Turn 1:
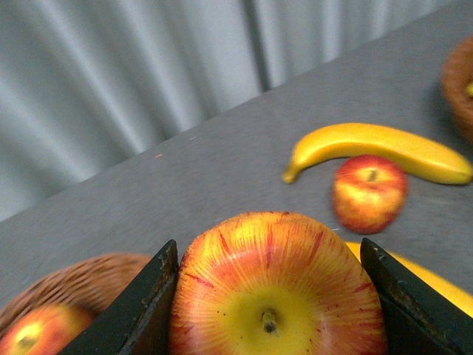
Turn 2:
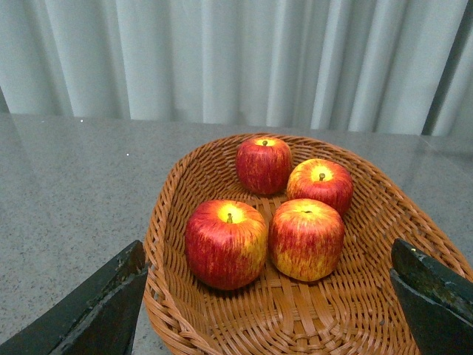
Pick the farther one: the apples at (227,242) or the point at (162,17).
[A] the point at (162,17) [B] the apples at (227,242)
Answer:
[A]
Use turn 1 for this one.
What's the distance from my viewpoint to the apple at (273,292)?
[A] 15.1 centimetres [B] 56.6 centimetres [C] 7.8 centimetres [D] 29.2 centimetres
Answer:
[C]
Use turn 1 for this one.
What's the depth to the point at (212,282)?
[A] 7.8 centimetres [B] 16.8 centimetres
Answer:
[A]
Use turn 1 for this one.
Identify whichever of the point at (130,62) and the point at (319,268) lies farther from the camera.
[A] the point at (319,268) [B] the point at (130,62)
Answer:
[B]
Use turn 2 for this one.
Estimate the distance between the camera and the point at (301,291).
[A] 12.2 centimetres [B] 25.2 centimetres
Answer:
[B]
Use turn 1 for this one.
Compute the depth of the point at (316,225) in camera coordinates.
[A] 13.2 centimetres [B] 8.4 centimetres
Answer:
[B]
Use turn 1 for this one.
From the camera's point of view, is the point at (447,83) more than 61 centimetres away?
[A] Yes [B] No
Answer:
[B]
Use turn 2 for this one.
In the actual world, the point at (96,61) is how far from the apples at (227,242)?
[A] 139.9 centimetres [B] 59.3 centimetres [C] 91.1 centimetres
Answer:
[B]
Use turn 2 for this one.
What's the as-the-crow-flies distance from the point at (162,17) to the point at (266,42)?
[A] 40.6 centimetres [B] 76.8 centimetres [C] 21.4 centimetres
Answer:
[C]
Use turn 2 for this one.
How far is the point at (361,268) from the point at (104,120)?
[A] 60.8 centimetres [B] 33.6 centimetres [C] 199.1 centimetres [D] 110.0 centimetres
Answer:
[A]
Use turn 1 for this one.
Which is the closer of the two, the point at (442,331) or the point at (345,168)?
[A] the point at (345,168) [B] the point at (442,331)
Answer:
[B]
